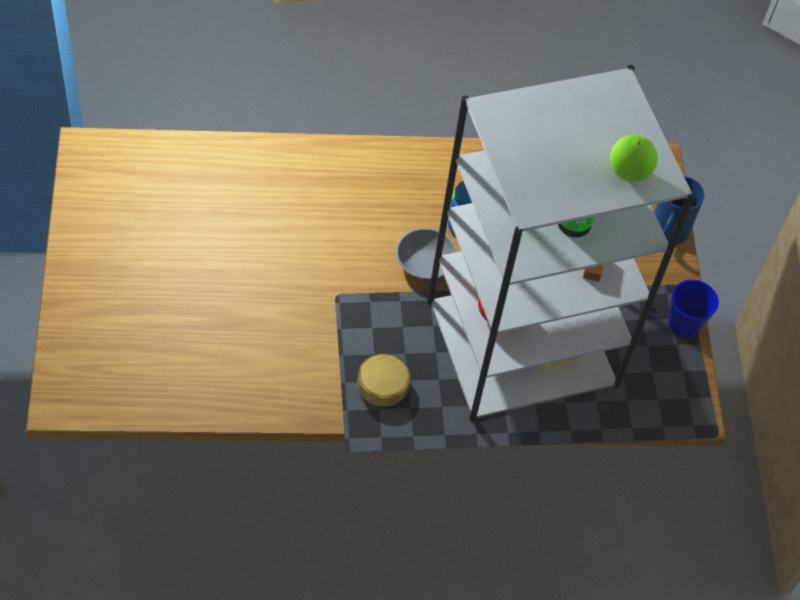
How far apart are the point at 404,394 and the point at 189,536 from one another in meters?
0.769

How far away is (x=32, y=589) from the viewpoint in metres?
3.038

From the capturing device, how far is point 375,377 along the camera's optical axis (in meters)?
2.556

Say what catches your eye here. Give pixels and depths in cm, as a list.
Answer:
- bowl [421,252]: 273.3 cm

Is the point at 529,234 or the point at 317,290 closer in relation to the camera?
the point at 529,234

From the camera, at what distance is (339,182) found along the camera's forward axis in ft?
9.207

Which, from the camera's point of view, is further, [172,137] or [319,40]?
[319,40]

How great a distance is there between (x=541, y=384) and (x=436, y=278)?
0.248 metres

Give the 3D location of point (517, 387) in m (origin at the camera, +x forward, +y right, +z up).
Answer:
(2.598, 0.195, -0.145)

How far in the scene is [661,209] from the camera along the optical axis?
2.734 m

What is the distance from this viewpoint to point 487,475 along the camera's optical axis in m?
3.244

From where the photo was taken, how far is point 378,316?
266.0cm

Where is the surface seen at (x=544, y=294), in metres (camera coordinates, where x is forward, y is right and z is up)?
(2.380, 0.220, 0.008)

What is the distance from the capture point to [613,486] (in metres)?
3.253

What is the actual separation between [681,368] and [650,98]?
1.332m

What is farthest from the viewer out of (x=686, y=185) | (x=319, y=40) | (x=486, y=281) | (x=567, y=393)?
(x=319, y=40)

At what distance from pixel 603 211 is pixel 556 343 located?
0.402 metres

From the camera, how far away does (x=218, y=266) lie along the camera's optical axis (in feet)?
8.828
